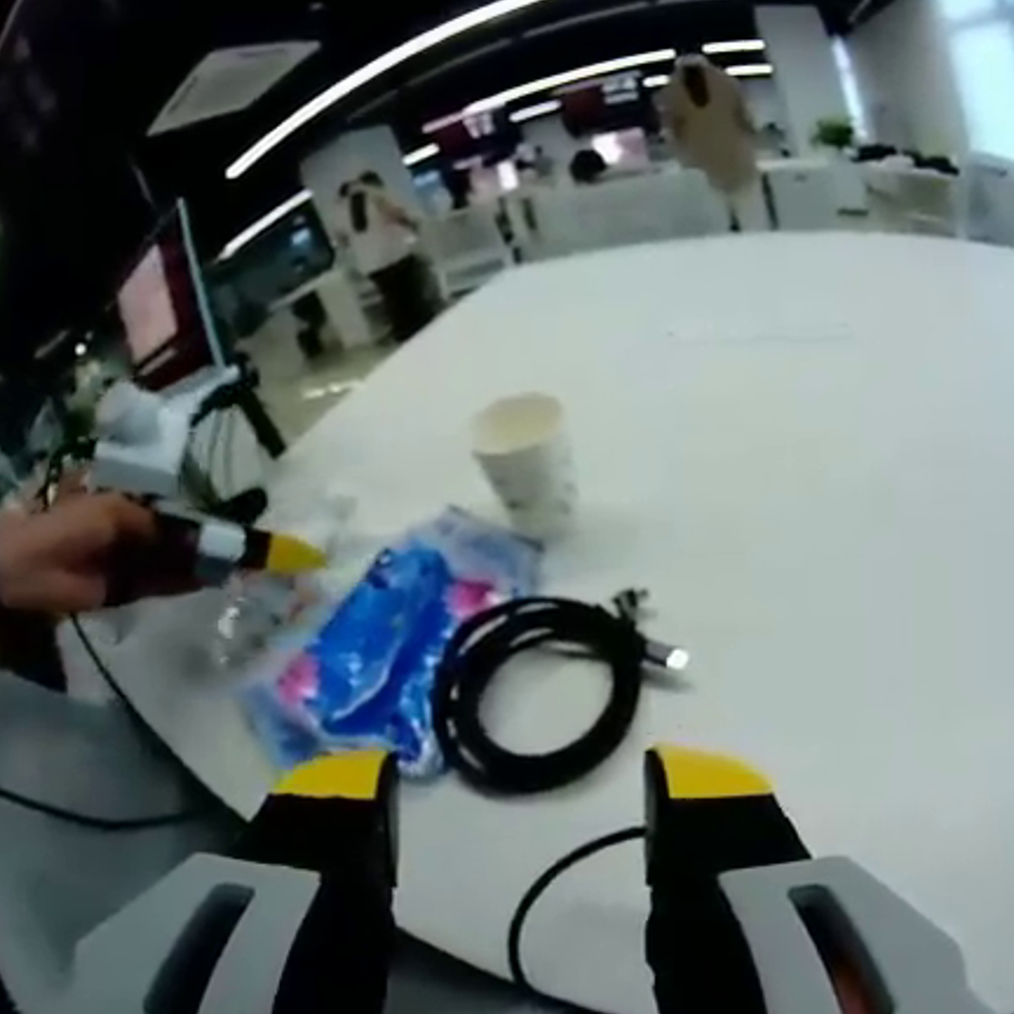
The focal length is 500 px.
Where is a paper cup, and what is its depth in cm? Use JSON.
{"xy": [519, 444], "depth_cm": 28.4}
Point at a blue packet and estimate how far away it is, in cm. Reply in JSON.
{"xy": [343, 684], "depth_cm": 25.6}
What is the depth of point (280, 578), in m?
0.365
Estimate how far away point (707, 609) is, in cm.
24.8
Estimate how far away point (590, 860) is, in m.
0.173
